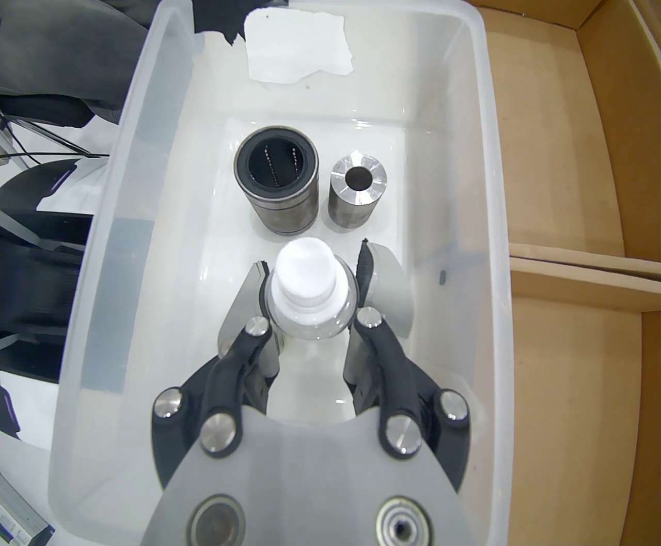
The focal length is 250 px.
depth at the small metal bushing at [357, 194] (meters): 0.163
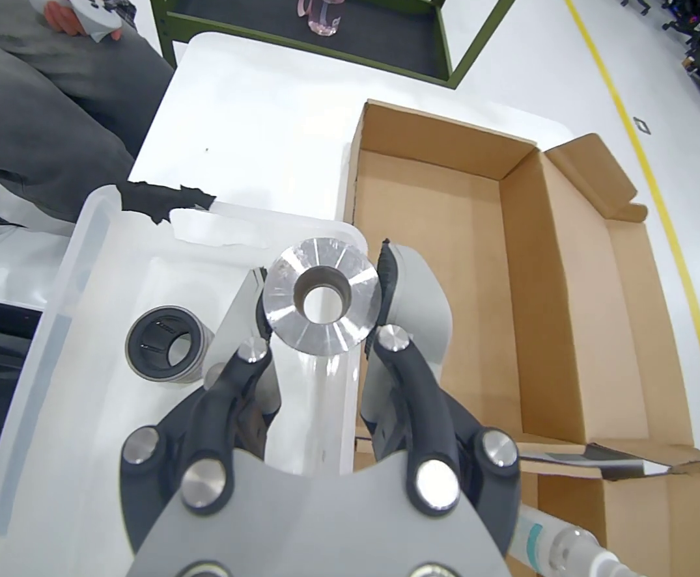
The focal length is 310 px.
depth at the black bore at [166, 344] (meters): 0.233
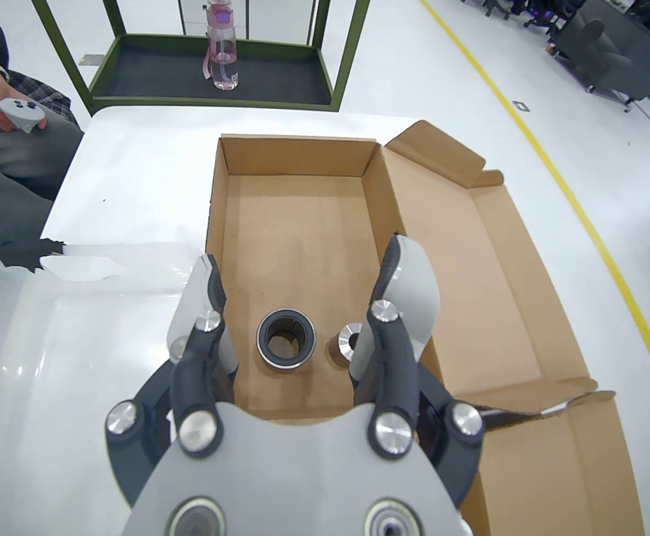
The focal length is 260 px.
depth at the green cart at [208, 87] (meters): 0.699
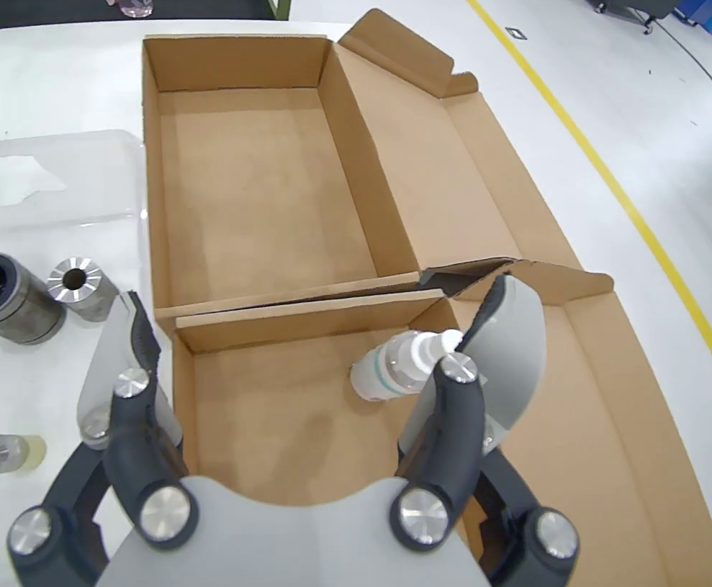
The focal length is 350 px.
depth at the cardboard box at [265, 415] (meters): 0.278
